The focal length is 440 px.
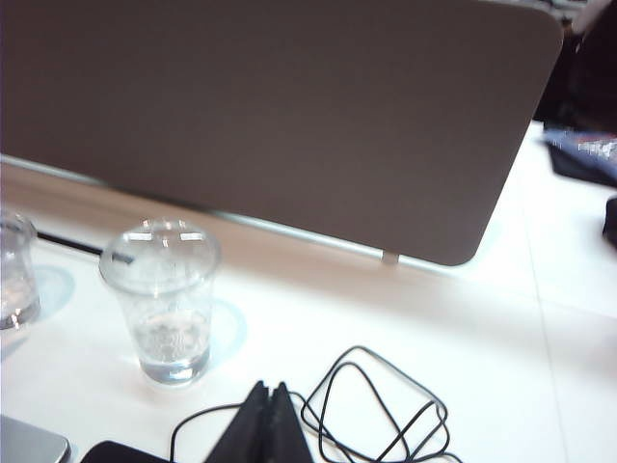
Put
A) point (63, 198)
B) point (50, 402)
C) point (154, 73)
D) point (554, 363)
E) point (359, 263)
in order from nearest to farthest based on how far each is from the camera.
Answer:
point (50, 402) → point (554, 363) → point (154, 73) → point (359, 263) → point (63, 198)

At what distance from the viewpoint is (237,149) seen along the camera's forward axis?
22.19 inches

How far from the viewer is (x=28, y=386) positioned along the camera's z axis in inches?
16.36

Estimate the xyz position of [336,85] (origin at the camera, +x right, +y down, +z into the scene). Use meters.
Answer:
(0.025, -0.156, 0.474)

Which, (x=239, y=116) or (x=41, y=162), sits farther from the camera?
(x=41, y=162)

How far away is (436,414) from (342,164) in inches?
11.46

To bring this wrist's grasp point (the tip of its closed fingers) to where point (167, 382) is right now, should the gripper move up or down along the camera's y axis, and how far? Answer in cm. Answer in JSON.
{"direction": "down", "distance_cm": 10.8}

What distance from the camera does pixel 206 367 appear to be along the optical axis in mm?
449

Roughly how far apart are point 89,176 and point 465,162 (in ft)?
1.800

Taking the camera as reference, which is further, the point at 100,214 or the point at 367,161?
the point at 100,214

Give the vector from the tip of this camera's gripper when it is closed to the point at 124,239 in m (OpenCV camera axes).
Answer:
(-0.152, -0.029, 0.279)

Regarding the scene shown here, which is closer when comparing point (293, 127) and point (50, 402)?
point (50, 402)

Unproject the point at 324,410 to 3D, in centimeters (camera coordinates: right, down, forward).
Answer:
(1.0, 17.3, 42.2)

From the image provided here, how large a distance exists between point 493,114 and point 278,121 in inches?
9.32

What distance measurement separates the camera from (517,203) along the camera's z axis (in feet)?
2.589

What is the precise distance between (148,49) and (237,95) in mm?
116

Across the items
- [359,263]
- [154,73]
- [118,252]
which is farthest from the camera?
[359,263]

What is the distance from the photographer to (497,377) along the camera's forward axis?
18.71 inches

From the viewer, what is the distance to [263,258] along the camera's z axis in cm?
59.8

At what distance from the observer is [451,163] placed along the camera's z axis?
49.0cm

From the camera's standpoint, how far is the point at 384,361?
0.478 m

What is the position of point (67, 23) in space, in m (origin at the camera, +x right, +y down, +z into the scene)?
(-0.297, -0.248, 0.527)

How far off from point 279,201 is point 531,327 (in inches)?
14.05

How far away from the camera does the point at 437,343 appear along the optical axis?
505 mm

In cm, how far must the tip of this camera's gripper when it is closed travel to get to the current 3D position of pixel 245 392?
36.3

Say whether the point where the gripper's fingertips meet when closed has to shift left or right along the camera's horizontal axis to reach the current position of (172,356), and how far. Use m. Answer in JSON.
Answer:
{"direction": "left", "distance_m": 0.118}

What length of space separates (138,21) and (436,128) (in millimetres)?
355
